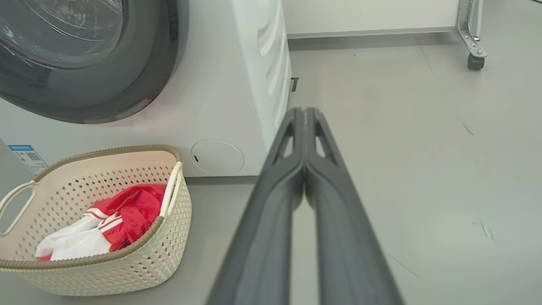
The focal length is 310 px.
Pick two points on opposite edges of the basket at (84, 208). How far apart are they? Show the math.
Actual size ≈ 25.5 cm
Endpoints: (79, 155), (93, 295)
Apparent size = sqrt((93 - 79)^2 + (295 - 155)^2) = 141 px
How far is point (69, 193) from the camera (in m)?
0.617
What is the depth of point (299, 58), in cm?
117.4
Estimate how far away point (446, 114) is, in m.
0.799
